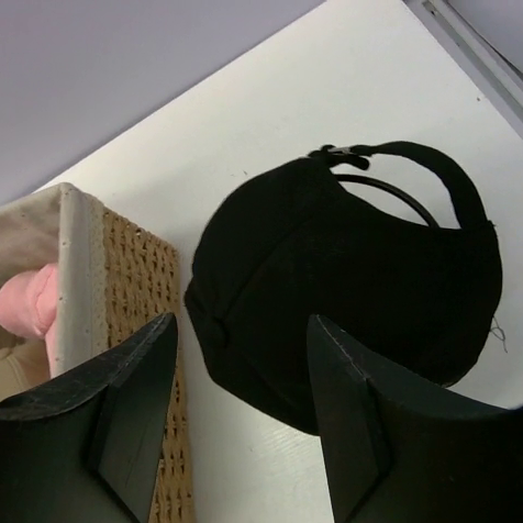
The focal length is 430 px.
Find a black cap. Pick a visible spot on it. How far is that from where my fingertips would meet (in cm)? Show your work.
Where the fingertips would meet: at (233, 316), depth ≈ 14.9 cm
Black cap: at (293, 247), depth ≈ 20.2 cm
Ahead = object depth - fingertip depth = 20.2 - 14.9 = 5.3 cm
Right of the fingertips ≈ 2.7 cm
Down from the fingertips ≈ -2.5 cm
Straight-line distance = √(ahead² + right² + down²) = √(5.3² + 2.7² + (-2.5)²) = 6.5 cm
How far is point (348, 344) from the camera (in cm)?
11.0
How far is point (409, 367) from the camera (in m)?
0.199
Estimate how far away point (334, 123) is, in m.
0.494
